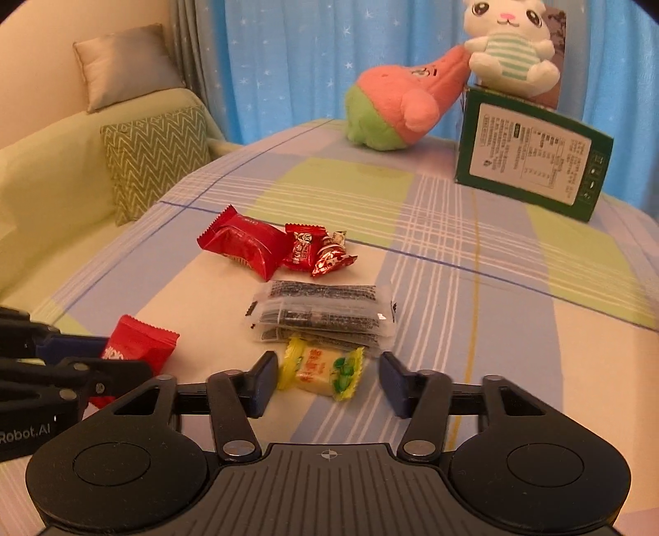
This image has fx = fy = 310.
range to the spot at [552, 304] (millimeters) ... 202
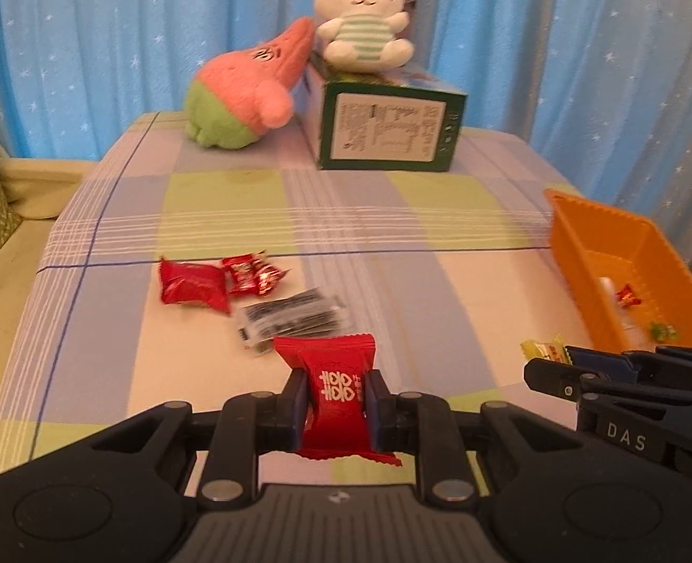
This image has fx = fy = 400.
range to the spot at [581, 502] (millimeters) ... 51
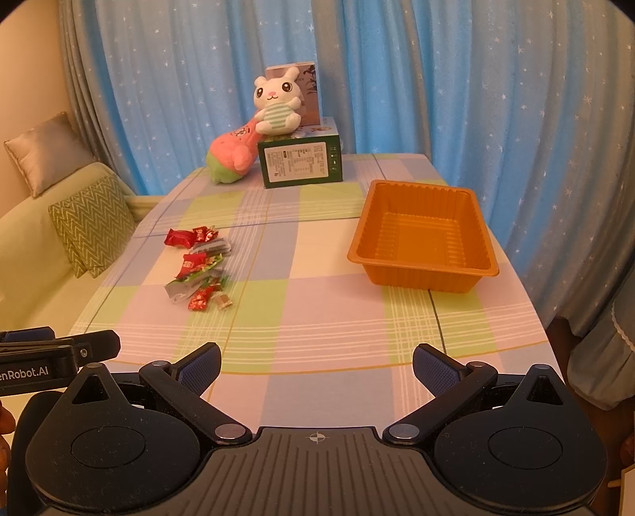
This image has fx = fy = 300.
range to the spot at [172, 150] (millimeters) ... 1238
